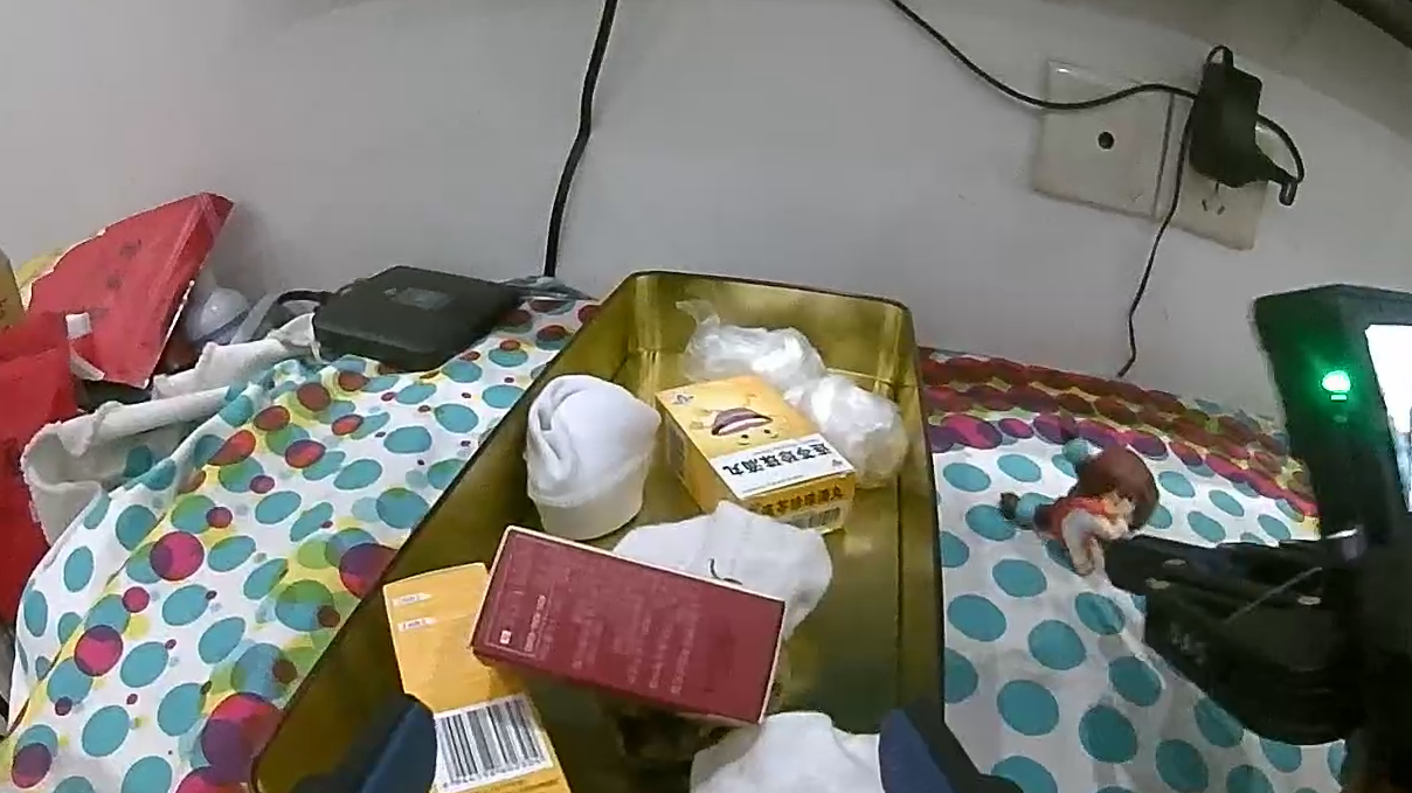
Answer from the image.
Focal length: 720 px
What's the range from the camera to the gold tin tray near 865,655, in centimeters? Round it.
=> 24 cm
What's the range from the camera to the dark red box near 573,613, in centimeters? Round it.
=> 14 cm
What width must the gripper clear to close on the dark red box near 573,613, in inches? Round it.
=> 1 in
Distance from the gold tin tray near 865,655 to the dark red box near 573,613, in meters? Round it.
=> 0.14 m
